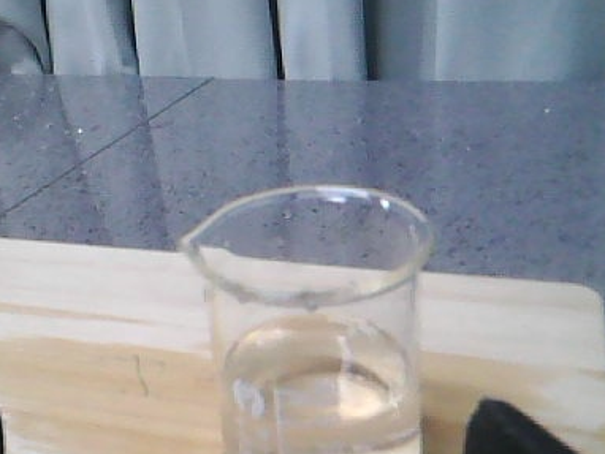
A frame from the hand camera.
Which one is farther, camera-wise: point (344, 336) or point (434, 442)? point (434, 442)
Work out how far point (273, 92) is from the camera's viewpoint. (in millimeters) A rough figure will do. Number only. 553
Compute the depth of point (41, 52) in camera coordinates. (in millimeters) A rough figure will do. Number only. 652
